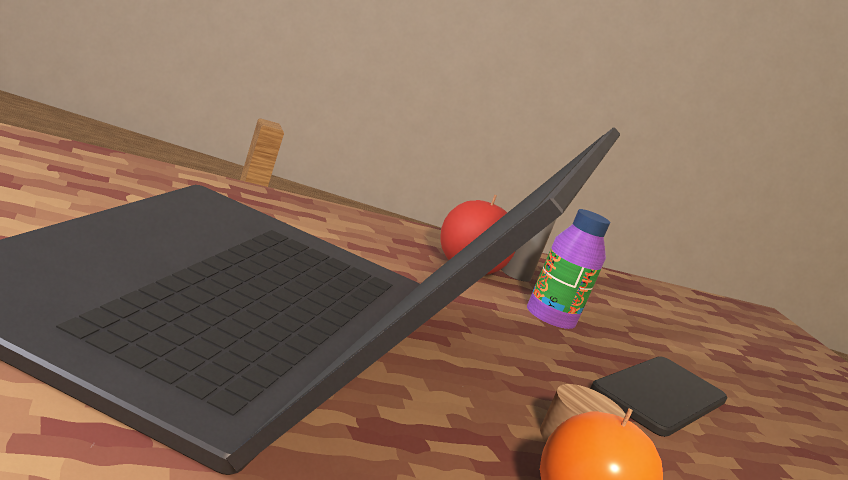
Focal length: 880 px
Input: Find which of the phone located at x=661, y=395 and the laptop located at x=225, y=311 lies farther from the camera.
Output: The phone.
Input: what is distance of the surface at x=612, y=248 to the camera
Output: 162 inches.
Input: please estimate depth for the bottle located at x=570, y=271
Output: 30 inches.
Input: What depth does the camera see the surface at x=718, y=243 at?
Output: 164 inches.
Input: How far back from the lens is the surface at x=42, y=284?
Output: 20 inches.
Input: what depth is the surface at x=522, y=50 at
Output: 149 inches.
